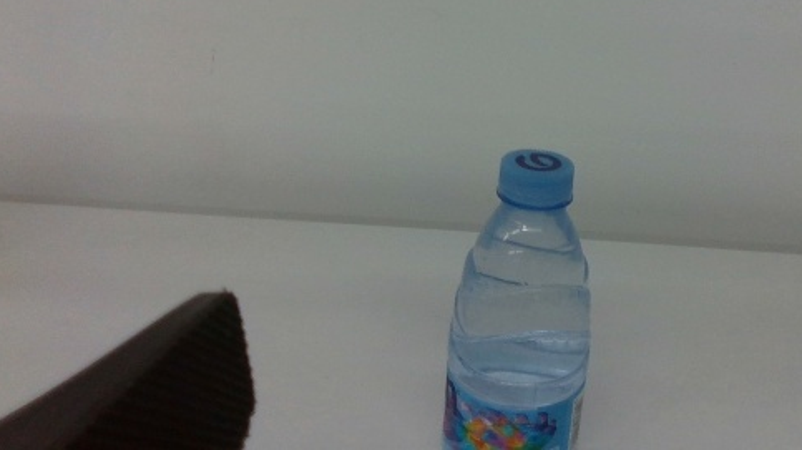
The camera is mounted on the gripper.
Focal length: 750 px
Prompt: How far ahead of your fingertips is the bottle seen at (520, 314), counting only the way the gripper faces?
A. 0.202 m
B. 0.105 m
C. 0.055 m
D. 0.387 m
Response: A

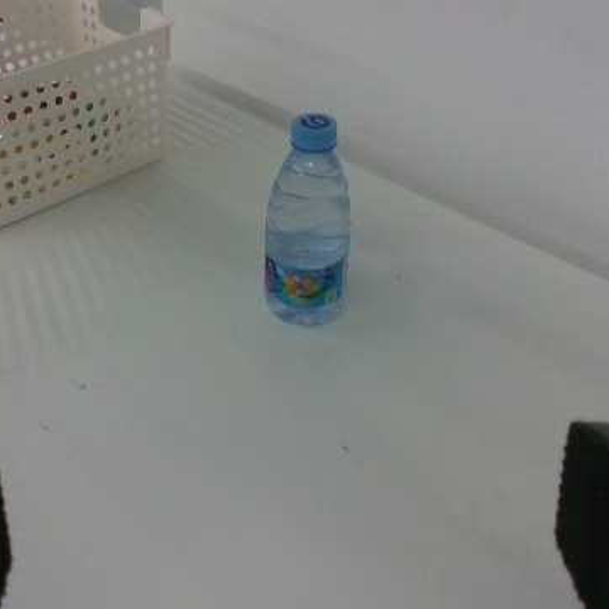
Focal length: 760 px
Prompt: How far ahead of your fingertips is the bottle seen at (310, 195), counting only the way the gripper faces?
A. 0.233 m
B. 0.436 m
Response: B

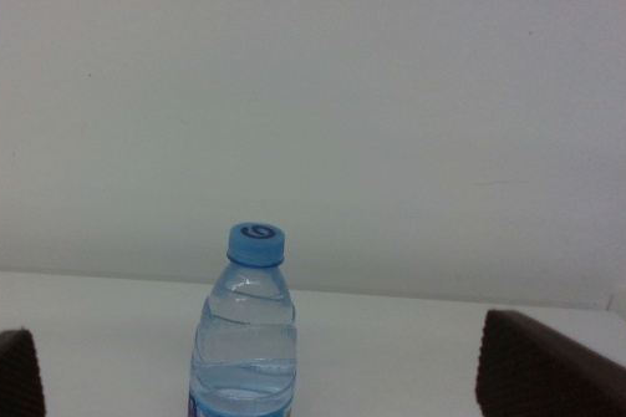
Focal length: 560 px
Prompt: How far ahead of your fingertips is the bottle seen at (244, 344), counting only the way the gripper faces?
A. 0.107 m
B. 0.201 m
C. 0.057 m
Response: B

